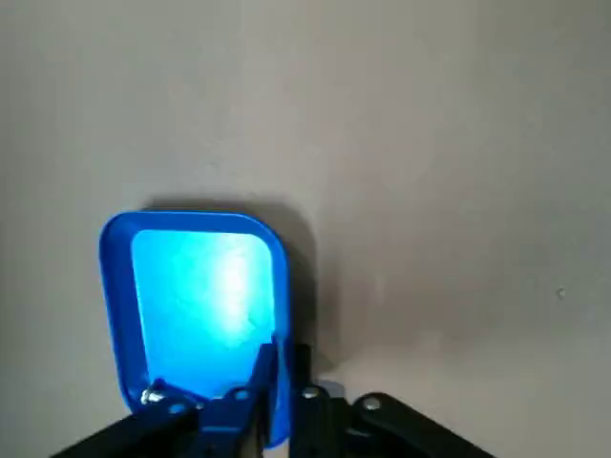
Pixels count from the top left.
The depth of the small blue tray seen at <192, 306> is 16.8 cm.
Measured from the camera, the surface at <200, 86> is 14.7 cm away.
The estimated depth of the surface at <277, 360> from the camera is 15.1 cm.
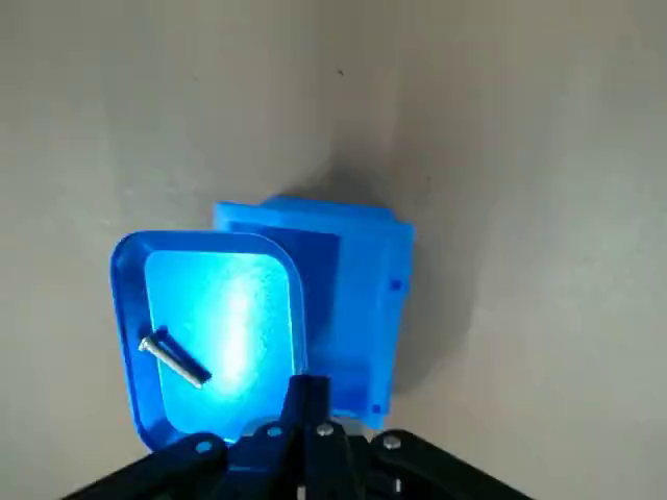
The depth of the small blue parts tray seen at <224, 314> is 19.0 cm.
Measured from the camera, the long screw seen at <174, 363> is 19.9 cm away.
The estimated depth of the surface at <149, 243> from the camera is 18.1 cm.
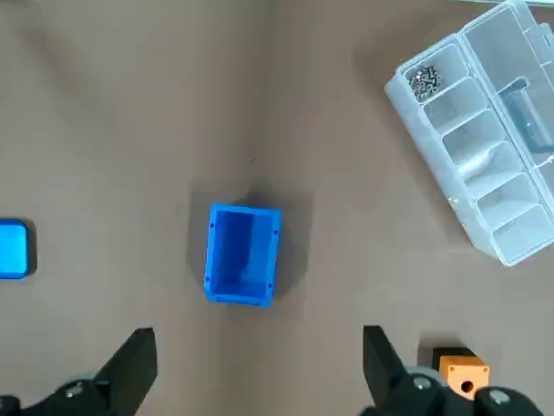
The depth of the tray seen at <8, 248> is 64.7 cm.
Measured from the camera, the box seen at <243, 254> is 64.7 cm away.
The estimated depth of the surface at <452, 275> from the camera is 64.6 cm.
